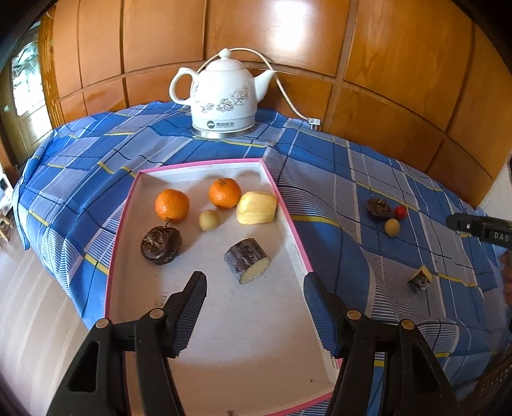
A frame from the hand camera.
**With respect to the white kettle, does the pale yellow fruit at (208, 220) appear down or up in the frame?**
down

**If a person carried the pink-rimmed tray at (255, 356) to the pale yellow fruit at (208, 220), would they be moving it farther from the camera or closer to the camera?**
farther

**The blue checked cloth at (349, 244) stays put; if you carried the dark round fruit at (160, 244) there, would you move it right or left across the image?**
right

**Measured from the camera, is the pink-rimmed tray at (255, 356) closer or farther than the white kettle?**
closer

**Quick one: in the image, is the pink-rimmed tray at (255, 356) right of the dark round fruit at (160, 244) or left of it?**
right

